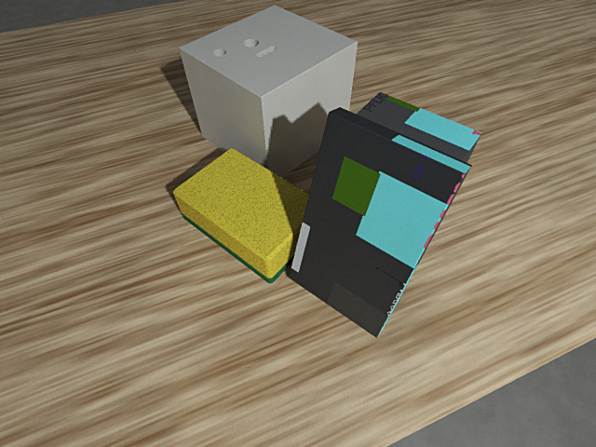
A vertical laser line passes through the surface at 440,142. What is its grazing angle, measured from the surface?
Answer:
90°
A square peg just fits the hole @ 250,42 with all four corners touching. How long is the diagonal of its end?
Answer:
1.1 cm
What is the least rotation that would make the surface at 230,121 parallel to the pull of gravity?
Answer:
0°
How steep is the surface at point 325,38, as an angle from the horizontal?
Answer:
0°
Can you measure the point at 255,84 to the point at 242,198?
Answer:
7.2 cm
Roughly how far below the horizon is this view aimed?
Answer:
53°
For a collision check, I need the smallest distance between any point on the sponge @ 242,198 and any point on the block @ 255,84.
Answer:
0.7 cm
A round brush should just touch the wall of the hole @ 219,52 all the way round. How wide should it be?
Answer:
1.0 cm
